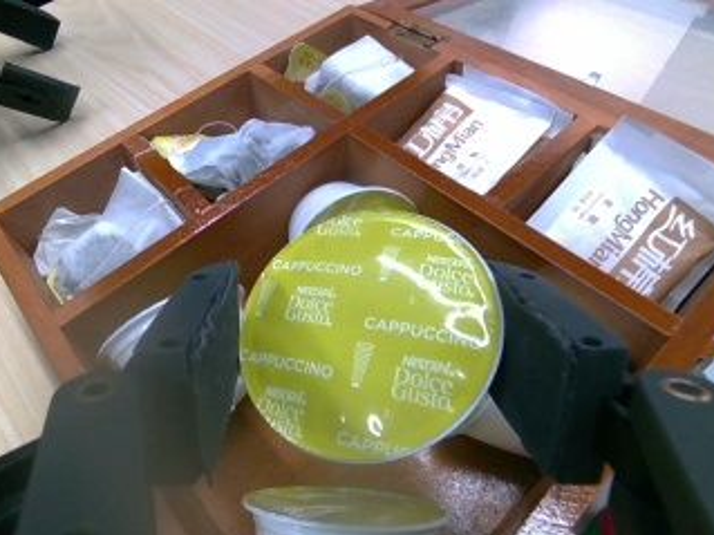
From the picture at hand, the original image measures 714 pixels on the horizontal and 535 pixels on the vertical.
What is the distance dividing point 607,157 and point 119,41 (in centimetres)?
32.9

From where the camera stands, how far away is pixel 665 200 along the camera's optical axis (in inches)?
6.68

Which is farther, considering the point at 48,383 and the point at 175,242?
the point at 48,383

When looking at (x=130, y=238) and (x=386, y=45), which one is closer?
(x=130, y=238)

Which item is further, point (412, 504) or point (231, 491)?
point (231, 491)

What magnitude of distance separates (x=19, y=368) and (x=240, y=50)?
9.36 inches

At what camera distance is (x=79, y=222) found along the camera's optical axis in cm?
18.8

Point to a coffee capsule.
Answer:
(370, 336)

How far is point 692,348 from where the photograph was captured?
0.129m

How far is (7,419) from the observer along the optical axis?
0.579 ft

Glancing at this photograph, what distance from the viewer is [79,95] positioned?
0.984 feet

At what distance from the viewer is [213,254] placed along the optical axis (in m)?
0.171

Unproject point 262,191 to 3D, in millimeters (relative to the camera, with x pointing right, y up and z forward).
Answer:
(-34, 27, 173)

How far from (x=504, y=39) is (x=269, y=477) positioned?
277 mm

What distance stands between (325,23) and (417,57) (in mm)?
51

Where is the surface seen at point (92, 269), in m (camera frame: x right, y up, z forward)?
(-0.098, -0.001, 0.172)

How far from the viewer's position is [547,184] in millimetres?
177

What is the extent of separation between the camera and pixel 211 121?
0.701ft
